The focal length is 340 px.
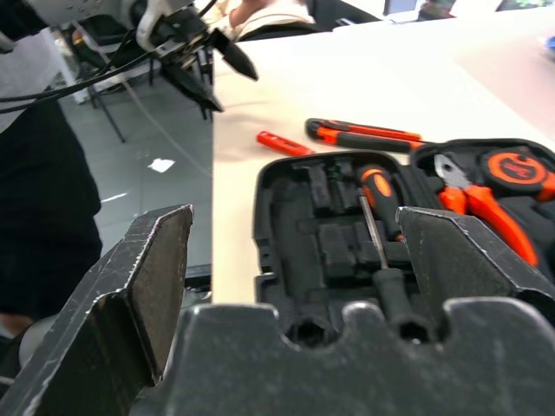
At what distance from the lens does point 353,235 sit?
0.289 m

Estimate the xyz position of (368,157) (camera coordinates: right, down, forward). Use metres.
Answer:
(0.095, -0.050, 0.348)

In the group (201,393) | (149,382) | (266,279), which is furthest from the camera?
(266,279)

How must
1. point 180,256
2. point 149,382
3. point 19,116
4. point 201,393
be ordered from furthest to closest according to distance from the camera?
point 19,116 > point 180,256 > point 149,382 > point 201,393

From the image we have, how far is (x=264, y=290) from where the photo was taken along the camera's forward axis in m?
0.248

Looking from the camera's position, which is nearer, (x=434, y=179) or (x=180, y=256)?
(x=180, y=256)

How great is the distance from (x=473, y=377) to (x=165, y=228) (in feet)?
0.207

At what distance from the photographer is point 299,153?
0.387m

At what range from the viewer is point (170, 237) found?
0.265 feet

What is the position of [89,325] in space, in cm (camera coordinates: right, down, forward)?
(-3.0, 2.0, 5.6)

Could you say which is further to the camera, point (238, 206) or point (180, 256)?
point (238, 206)

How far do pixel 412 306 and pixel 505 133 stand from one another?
28.2 cm

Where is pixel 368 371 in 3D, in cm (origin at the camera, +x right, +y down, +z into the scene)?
(1.2, 2.2, 4.5)

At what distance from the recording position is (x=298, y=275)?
27.7 centimetres

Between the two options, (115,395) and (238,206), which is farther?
(238,206)

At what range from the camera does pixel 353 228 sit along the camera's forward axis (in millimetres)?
294

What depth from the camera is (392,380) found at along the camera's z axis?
0.144ft

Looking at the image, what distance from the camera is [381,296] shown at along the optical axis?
24.1cm

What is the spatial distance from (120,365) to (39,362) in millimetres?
13

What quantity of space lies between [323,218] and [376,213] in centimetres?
4.7

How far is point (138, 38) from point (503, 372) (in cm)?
41.3

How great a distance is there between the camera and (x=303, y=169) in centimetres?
34.6

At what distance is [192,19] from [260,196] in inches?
8.52
